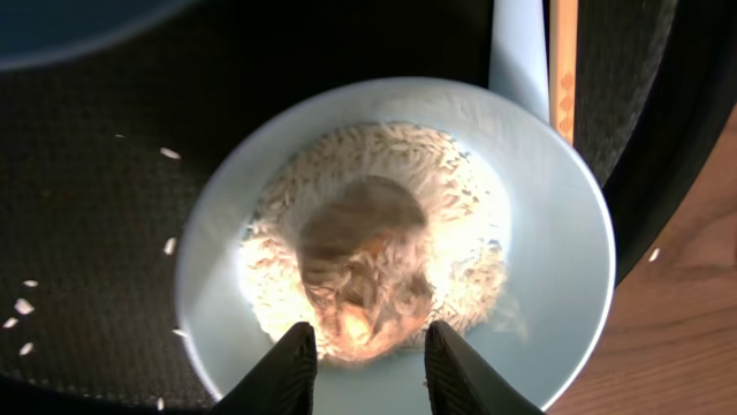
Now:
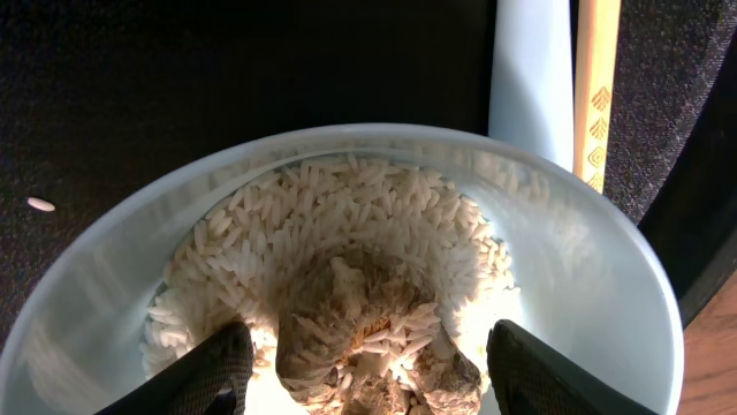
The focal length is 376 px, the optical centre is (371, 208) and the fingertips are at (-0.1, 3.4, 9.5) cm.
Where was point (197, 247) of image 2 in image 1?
[273, 194]
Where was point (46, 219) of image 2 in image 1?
[171, 164]
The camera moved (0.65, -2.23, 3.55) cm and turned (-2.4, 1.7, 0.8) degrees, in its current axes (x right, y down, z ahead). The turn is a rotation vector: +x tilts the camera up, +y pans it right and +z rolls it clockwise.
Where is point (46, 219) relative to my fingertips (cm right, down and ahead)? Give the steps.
In image 1: (171, 164)
Lens distortion: small
Corrected for the turn = (171, 164) rotated by (2.4, -1.7, -0.8) degrees = (155, 150)
Disparity in x = 155 - 46 = 109 px
Pixels from centre = 155 - 371 = -216 px
Depth = (focal length * move right - pixels from centre * move ahead) / disparity = (376 * 0.65 - (-216) * 3.55) / 109 = (244.4 - (-766.8)) / 109 = 1011.2 / 109 = 9.3 cm
Right of the camera ~ -8.2 cm
Down from the camera ~ 0.3 cm
From the fingertips = (right, down, depth) - fingertips = (-8.2, 0.3, 9.3) - (-0.1, 3.4, 9.5) = (-8.1, -3.1, -0.2) cm
Between the fingers? no
